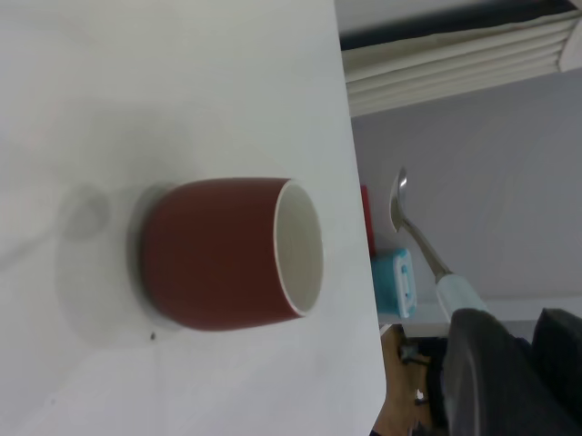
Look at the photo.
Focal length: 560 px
Depth of pixel 406,99 from the viewer? Report lengths in centimetres. Round it. Don't use digits.
one hundred twenty-eight centimetres
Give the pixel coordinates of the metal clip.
not found
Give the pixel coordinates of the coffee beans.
not in view
